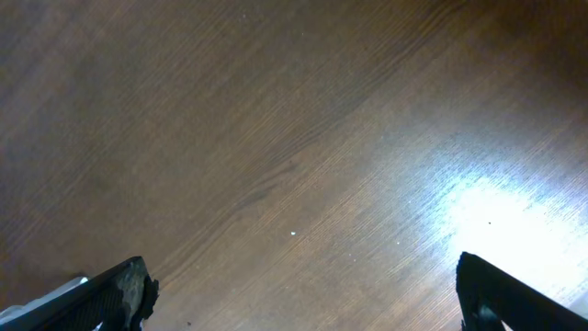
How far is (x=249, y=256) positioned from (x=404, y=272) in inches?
7.87

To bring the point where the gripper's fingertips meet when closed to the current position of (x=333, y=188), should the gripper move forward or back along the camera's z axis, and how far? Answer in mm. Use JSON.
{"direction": "forward", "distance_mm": 275}

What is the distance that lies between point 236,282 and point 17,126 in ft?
1.112

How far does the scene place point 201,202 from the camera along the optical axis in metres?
0.375

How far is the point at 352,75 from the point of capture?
0.355 m

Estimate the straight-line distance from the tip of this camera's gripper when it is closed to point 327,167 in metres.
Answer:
0.278

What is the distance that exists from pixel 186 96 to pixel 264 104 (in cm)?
9.6

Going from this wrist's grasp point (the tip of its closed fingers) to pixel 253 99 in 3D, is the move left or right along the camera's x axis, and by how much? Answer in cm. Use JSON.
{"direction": "left", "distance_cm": 4.6}

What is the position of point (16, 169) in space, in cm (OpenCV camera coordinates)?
(-35.0, 0.7, 37.6)

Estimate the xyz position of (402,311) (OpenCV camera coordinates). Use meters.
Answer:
(0.145, 0.191, 0.386)

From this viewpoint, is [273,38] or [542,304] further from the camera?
[273,38]

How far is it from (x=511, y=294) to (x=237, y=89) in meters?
0.336

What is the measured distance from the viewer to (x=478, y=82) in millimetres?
353

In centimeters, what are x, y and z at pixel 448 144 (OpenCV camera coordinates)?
(19.2, -2.4, 36.1)

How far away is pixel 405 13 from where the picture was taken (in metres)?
0.347

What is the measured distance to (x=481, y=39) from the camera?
0.348 metres

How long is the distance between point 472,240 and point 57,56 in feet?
1.848

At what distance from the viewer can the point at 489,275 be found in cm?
7.7

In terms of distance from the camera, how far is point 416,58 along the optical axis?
0.352 metres

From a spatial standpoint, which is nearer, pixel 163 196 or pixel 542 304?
pixel 542 304

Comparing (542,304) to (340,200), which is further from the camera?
(340,200)

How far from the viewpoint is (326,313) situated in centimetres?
38.8

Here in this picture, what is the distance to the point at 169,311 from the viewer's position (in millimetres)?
391

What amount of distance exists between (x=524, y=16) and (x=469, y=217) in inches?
9.65

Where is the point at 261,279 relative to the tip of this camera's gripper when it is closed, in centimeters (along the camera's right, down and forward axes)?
(-3.8, 11.3, 29.0)
